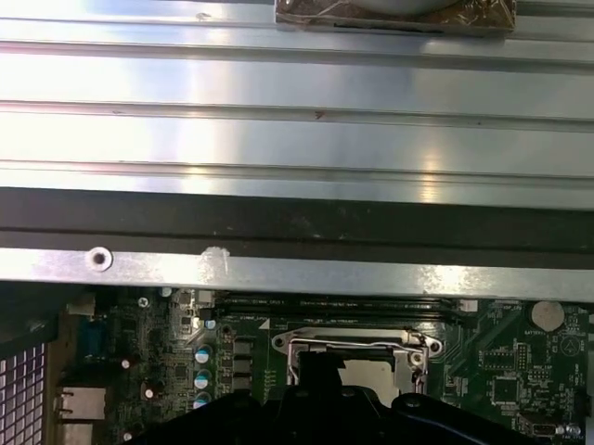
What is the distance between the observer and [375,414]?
99 mm

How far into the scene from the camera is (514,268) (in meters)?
0.074

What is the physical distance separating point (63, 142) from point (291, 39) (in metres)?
0.166

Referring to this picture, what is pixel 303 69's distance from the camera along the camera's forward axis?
0.247 meters

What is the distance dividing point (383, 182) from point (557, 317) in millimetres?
135

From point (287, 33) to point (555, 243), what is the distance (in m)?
0.224

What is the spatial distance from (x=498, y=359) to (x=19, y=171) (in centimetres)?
33.1

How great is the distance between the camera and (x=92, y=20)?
9.30 inches

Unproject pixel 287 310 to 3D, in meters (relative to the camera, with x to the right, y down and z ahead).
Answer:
(-0.005, 0.050, 0.223)

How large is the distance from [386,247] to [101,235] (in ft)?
0.187

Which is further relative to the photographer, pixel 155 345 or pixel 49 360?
pixel 155 345

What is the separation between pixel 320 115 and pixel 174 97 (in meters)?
0.097

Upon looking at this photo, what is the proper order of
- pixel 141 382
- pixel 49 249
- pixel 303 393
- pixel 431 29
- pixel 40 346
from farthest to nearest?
pixel 431 29 → pixel 141 382 → pixel 40 346 → pixel 303 393 → pixel 49 249

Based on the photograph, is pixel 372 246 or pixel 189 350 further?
pixel 189 350

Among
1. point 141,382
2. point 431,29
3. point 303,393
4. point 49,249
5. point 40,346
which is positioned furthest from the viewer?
point 431,29

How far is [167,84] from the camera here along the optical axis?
9.44 inches

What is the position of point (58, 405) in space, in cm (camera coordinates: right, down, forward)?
(-12.6, 9.4, 19.3)

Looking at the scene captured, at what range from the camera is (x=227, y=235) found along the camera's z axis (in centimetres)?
7.2

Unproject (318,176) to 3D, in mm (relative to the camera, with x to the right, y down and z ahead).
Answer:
(16, -35, 250)

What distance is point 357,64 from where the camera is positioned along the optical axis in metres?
0.249

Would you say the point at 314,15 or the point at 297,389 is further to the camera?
the point at 314,15

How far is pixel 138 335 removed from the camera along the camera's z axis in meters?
0.224

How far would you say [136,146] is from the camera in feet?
0.792
